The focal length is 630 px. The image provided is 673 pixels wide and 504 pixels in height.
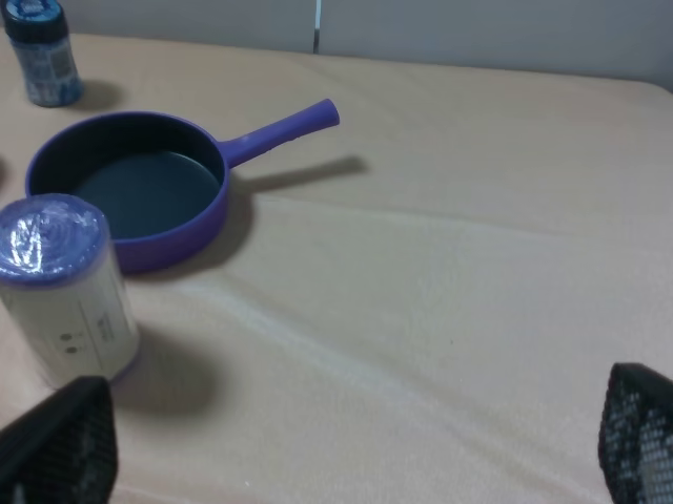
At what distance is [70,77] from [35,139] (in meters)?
0.064

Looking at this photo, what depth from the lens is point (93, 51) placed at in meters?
0.626

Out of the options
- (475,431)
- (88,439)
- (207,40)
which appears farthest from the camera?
(207,40)

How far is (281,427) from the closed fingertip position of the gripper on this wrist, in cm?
27.7

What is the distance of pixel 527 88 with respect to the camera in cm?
64.0

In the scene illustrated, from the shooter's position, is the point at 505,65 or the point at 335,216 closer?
the point at 335,216

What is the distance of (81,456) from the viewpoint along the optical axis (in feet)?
0.367

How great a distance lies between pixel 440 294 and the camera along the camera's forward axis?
460 millimetres

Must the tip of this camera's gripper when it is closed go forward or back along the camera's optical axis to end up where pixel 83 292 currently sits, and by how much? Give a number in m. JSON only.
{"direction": "forward", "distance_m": 0.204}

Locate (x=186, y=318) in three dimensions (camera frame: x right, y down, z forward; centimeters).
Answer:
(-10.0, 4.3, 43.0)

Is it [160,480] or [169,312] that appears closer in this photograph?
[160,480]

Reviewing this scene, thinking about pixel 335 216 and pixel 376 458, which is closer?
pixel 376 458

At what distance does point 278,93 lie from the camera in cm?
60.4

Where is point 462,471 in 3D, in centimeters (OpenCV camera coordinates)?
(7.5, 12.7, 37.5)

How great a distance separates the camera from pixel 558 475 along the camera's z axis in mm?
378

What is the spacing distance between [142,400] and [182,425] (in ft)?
0.101

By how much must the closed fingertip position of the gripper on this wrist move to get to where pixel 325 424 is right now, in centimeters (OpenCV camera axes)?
(-1.0, 7.3, 26.7)

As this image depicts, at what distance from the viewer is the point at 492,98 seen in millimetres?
626

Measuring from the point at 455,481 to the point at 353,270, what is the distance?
165 mm

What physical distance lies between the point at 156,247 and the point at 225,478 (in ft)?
0.529

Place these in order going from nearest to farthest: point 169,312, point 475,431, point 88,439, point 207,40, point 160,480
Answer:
point 88,439 < point 160,480 < point 475,431 < point 169,312 < point 207,40

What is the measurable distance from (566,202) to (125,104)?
0.396 metres

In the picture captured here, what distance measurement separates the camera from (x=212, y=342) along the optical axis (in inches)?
16.49

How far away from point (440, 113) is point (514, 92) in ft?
0.293

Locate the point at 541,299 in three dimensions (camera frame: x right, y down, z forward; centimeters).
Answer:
(15.1, 3.2, 46.4)

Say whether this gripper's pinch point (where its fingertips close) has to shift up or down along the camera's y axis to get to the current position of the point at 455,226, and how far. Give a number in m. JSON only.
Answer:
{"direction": "up", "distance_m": 0.054}

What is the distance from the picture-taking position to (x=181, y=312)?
43.3cm
